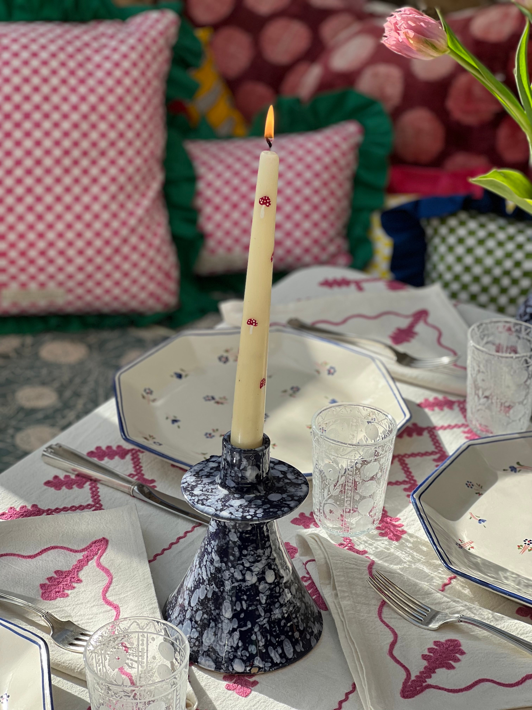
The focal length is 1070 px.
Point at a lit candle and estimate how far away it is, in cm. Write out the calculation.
Pixel: (257, 304)
Edges: (245, 447), (271, 106)
Apparent size = √((271 - 245)² + (447 - 106)²) = 342 px
Actual size ≈ 22.5 cm
Distance from the camera = focal length · actual size / apparent size = 1070 · 22.5 / 342 = 70.4 cm
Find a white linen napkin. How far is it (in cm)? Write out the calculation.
Pixel: (387, 324)
Edges: (221, 303), (466, 346)
Apparent size = √((466 - 221)² + (346 - 303)²) = 249 px
Actual size ≈ 28.0 cm
Distance from the camera = focal length · actual size / apparent size = 1070 · 28.0 / 249 = 120.3 cm
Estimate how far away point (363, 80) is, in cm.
178.4
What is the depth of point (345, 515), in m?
0.872
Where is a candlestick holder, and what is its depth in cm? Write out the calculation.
Pixel: (244, 566)
Edges: (229, 432), (246, 671)
Apparent size = √((246 - 229)² + (671 - 432)²) = 240 px
Actual size ≈ 16.9 cm
Distance from the camera = focal length · actual size / apparent size = 1070 · 16.9 / 240 = 75.3 cm
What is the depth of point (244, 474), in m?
0.733
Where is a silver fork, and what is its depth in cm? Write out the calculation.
Pixel: (373, 341)
Edges: (286, 321), (452, 363)
Apparent size = √((452 - 286)² + (363 - 321)²) = 171 px
Actual size ≈ 17.6 cm
Distance from the camera = focal length · actual size / apparent size = 1070 · 17.6 / 171 = 110.1 cm
